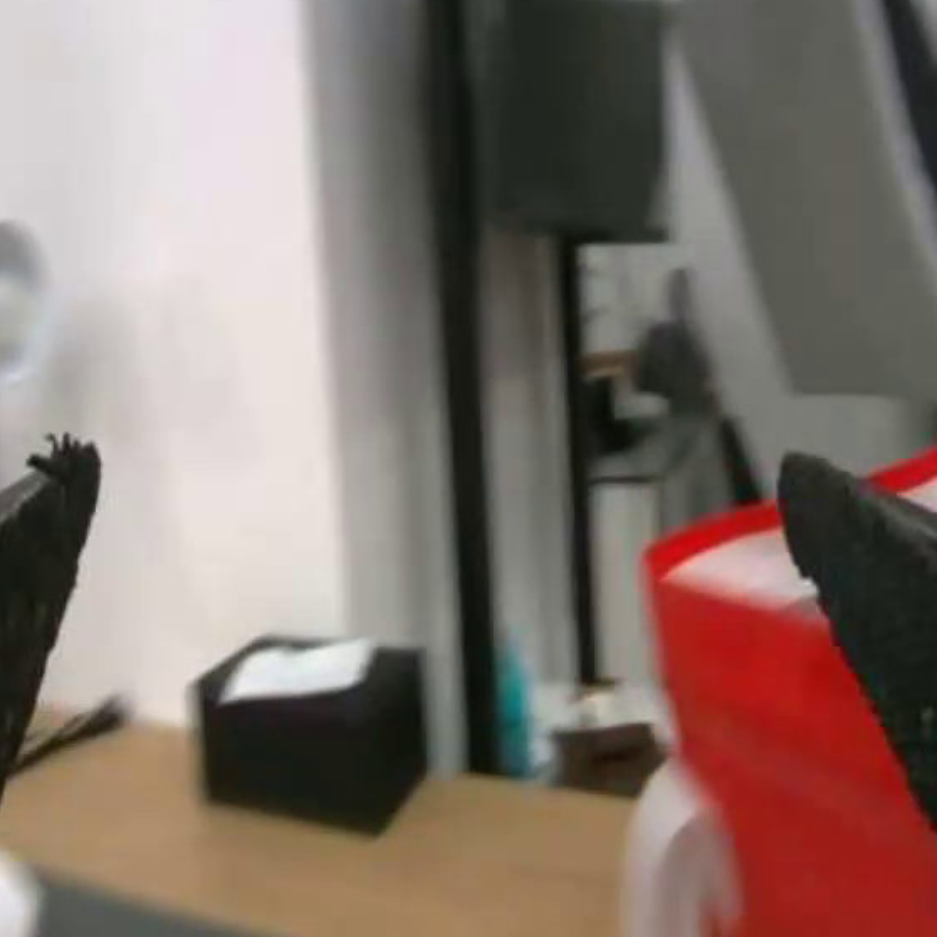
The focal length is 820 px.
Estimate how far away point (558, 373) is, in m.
1.310
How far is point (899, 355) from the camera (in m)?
1.459
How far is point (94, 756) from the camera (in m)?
0.918
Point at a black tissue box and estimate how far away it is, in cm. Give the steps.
Position in the image: (314, 726)
Opposite edges: (195, 729), (425, 738)
Apparent size = √((425 - 195)² + (738 - 729)²) = 230 px
True size ≈ 21.9 cm
Distance from the camera = focal length · true size / apparent size = 820 · 21.9 / 230 = 78.1 cm
